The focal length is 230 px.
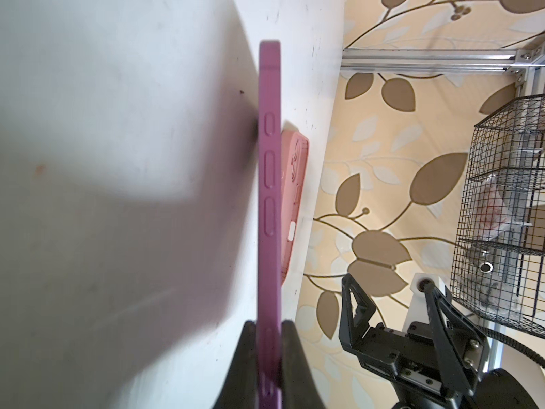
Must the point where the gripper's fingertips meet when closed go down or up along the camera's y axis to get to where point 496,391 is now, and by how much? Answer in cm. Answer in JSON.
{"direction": "down", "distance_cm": 14.9}

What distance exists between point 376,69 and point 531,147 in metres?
0.363

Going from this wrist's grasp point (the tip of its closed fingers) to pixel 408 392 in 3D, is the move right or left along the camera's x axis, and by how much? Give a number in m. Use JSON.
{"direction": "right", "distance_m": 0.155}

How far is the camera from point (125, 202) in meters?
0.061

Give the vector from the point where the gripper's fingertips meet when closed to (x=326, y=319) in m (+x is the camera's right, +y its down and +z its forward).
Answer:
(0.140, 0.229, 0.499)

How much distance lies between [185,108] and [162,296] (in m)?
0.062

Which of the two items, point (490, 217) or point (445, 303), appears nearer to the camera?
point (445, 303)

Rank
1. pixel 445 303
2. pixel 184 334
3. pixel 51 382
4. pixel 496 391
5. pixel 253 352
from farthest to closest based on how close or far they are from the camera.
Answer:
pixel 496 391 > pixel 445 303 > pixel 184 334 > pixel 253 352 > pixel 51 382

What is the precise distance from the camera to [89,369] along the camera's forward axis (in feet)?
0.195

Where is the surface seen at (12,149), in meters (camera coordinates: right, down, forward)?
(-0.044, -0.009, 0.038)

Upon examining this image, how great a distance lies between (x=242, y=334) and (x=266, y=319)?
0.012 meters

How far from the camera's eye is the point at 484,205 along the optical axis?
0.426 meters

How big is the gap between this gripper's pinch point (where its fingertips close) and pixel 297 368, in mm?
30

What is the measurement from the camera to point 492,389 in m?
0.266

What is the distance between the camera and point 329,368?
58.4 centimetres

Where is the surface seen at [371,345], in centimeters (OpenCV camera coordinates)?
(12.6, 16.9, 29.3)

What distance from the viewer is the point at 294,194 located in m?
0.254

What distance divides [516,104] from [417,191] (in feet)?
0.803

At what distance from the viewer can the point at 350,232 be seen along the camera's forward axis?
1.954ft

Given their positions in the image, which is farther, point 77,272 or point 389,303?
point 389,303

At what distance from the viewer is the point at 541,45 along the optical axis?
1.562ft

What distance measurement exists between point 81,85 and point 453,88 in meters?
0.740

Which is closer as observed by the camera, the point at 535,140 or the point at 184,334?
the point at 184,334

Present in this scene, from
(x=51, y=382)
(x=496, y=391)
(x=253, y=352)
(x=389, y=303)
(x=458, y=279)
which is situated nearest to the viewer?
(x=51, y=382)

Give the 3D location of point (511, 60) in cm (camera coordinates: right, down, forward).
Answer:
(52.1, -29.3, 50.4)

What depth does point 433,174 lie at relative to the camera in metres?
0.556

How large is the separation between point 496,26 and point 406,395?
2.096ft
